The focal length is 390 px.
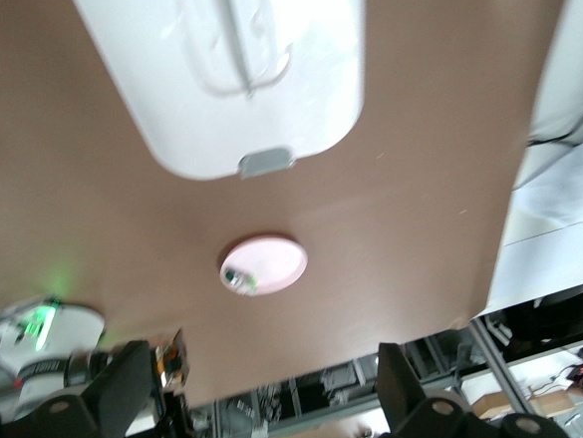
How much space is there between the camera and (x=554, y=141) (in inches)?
29.02

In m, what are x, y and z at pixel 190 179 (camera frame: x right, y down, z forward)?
(-0.165, -0.065, 0.631)

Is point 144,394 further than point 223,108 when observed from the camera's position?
No

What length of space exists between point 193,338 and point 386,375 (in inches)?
36.44

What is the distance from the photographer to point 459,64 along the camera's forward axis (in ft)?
1.893

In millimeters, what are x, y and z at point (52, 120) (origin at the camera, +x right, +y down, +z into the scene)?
(-324, -134, 515)

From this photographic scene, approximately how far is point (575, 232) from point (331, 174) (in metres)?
0.753

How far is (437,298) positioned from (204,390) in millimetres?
767

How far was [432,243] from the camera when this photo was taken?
2.929 ft

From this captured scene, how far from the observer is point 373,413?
68.74 inches

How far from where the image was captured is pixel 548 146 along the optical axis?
2.440ft

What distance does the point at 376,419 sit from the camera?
5.880 ft

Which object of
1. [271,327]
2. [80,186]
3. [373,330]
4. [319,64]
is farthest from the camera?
[373,330]

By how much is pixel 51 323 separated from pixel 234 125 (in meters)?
0.635

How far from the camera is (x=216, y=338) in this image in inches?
39.58

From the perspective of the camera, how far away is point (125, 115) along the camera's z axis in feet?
1.743

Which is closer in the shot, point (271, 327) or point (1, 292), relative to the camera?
point (1, 292)

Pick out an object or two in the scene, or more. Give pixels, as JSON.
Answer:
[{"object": "switch", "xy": [172, 353]}]
